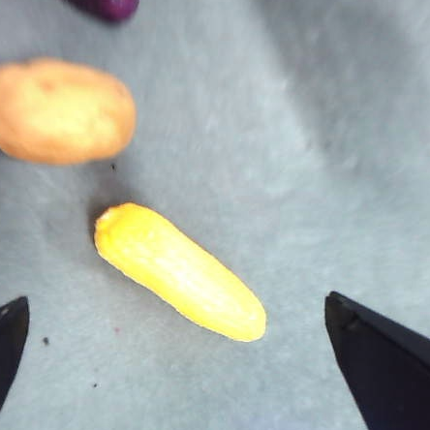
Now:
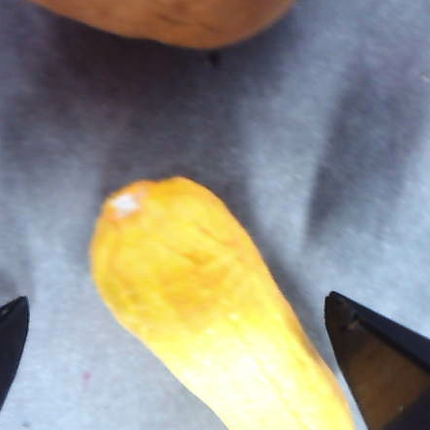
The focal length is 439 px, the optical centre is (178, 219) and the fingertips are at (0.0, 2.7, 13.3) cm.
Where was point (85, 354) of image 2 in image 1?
[112, 318]
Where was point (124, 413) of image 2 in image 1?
[144, 347]
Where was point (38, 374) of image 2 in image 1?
[93, 336]
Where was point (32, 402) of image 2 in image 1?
[95, 355]
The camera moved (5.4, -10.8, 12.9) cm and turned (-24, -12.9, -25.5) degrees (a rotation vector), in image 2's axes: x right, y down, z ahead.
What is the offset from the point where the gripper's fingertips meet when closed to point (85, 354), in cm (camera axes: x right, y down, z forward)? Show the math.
In image 1: (112, 318)
Lens distortion: small
Without the rotation = (112, 318) rotated by (24, 12.9, 25.5) degrees = (215, 121)
Parallax in y = 121 - 354 = -233 px
Pixels from centre = 121 - 219 = -98 px
Depth = (focal length · move down - pixels from centre · move ahead) / parallax = (439 · (-10.8) - (-98) · 12.9) / (-233) = (-4741.2 - (-1264.2)) / (-233) = -3477 / (-233) = 14.9 cm
Right of the camera = (x - centre x) · depth / focal length = (85 - 178) · 14.9 / 439 = -3.2 cm
Down from the camera = (y - centre y) · depth / focal length = (354 - 219) · 14.9 / 439 = 4.6 cm
From the fingertips = (right, down, depth) - fingertips = (-3.2, 4.6, 14.9) - (0.0, 2.7, 13.3) = (-3.2, 1.9, 1.6) cm
Would closing now pinch that exact spot? no
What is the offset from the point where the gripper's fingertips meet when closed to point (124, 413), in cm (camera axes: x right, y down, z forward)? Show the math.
In image 1: (144, 347)
Lens distortion: small
Without the rotation = (144, 347) rotated by (24, 12.9, 25.5) degrees = (231, 160)
Parallax in y = 160 - 413 = -253 px
Pixels from centre = 160 - 219 = -59 px
Depth = (focal length · move down - pixels from centre · move ahead) / parallax = (439 · (-10.8) - (-59) · 12.9) / (-253) = (-4741.2 - (-761.1)) / (-253) = -3980.1 / (-253) = 15.7 cm
Right of the camera = (x - centre x) · depth / focal length = (124 - 178) · 15.7 / 439 = -1.9 cm
Down from the camera = (y - centre y) · depth / focal length = (413 - 219) · 15.7 / 439 = 6.9 cm
From the fingertips = (right, down, depth) - fingertips = (-1.9, 6.9, 15.7) - (0.0, 2.7, 13.3) = (-1.9, 4.2, 2.4) cm
Would closing now pinch that exact spot? no
